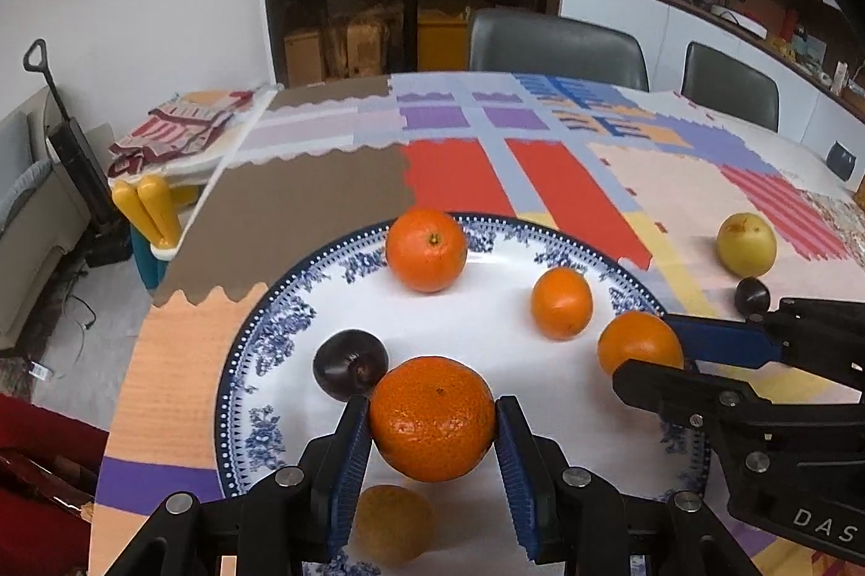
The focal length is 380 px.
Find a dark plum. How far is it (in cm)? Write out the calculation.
Pixel: (346, 361)
Opposite edges: (326, 393), (373, 335)
Size in pixels = √((373 − 326)² + (393 − 335)²) = 75 px
Actual size ≈ 2.9 cm
Distance = focal length × actual size / size in pixels = 380 × 2.9 / 75 = 14.7 cm
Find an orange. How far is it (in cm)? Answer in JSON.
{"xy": [433, 427], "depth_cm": 10.0}
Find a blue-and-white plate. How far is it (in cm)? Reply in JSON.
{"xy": [236, 383], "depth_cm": 14.5}
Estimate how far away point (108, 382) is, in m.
0.903
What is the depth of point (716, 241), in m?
0.220
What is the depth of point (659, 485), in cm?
12.1
